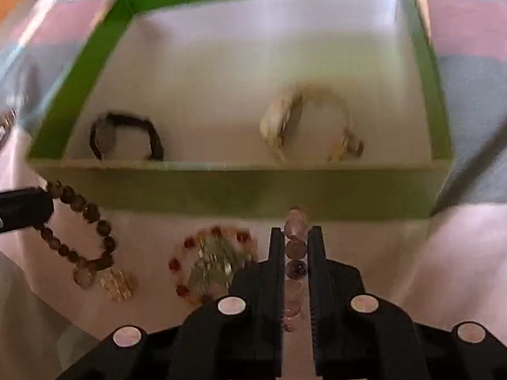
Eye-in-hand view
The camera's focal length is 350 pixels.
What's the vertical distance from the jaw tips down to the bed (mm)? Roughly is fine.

81 mm

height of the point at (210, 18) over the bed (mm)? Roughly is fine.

20 mm

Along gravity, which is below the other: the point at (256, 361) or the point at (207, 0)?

the point at (207, 0)

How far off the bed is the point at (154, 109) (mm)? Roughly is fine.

0 mm

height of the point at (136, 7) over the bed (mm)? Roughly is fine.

49 mm

